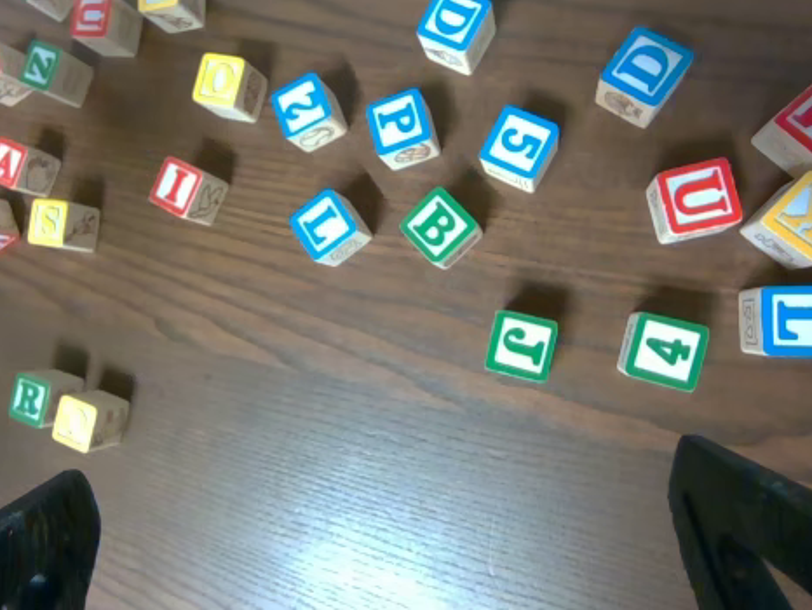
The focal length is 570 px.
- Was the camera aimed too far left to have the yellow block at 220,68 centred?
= no
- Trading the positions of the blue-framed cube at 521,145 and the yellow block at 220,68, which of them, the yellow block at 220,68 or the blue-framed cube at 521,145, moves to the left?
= the blue-framed cube
